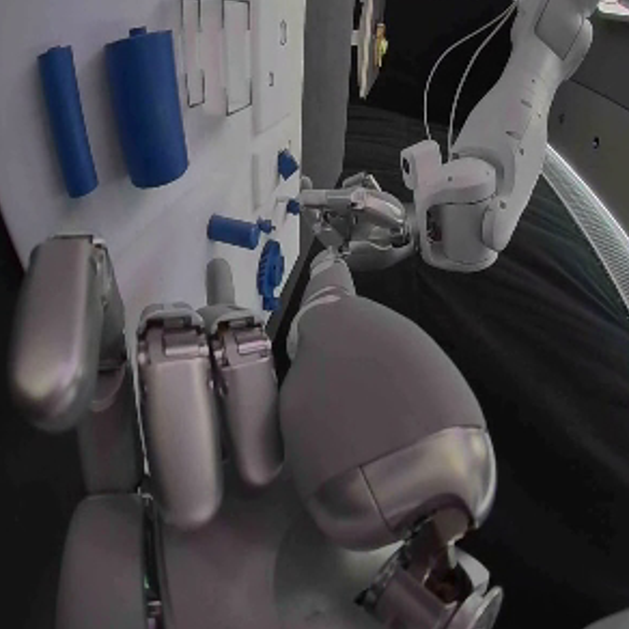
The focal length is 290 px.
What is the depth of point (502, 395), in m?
0.743
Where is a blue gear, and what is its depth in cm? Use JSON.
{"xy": [270, 266], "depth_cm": 35.4}
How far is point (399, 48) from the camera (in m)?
2.206
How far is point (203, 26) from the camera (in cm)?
14.8
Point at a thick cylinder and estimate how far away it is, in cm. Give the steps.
Position in the image: (141, 70)
Edges: (136, 28), (157, 186)
Span in the image = √((157 - 136)² + (186 - 28)²) = 159 px
Physical span ≈ 6.0 cm
Depth = focal length × physical span / span in the image = 290 × 6.0 / 159 = 10.9 cm
